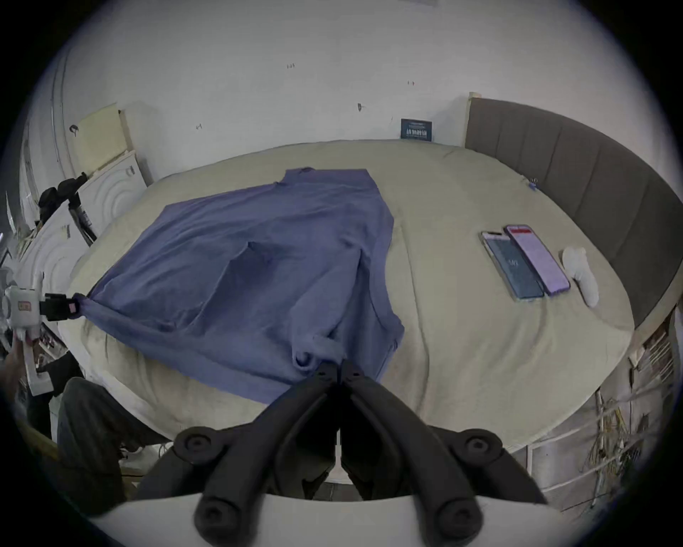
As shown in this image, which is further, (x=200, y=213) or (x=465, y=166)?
(x=465, y=166)

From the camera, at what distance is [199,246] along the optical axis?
287 mm

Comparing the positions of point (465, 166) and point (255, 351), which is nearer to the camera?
point (255, 351)

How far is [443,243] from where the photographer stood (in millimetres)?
284

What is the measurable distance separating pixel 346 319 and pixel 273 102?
3.921 ft

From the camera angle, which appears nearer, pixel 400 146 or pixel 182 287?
pixel 182 287

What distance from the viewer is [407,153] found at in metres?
0.626

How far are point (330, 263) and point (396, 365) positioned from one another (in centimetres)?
13.6

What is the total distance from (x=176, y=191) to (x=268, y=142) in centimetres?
59.3

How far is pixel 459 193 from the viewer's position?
0.390 metres

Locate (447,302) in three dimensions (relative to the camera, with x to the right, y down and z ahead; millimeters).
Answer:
(125, 33, 216)

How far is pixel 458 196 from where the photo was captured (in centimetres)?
38.2

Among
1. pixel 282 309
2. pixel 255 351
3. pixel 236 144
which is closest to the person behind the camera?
pixel 255 351

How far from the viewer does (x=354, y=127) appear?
0.900 metres

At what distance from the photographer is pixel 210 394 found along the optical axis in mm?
155

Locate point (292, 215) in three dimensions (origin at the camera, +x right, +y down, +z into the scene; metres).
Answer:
(-0.079, -0.095, 0.312)

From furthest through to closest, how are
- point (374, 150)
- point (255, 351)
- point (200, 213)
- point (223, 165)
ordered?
point (223, 165), point (374, 150), point (200, 213), point (255, 351)

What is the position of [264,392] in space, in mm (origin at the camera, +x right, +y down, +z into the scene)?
(-69, 106, 152)

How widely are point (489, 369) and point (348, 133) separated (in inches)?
45.53

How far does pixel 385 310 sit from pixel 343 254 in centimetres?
8.7

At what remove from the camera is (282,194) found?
0.383 m

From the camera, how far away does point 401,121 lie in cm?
85.8

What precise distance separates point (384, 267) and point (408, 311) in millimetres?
60
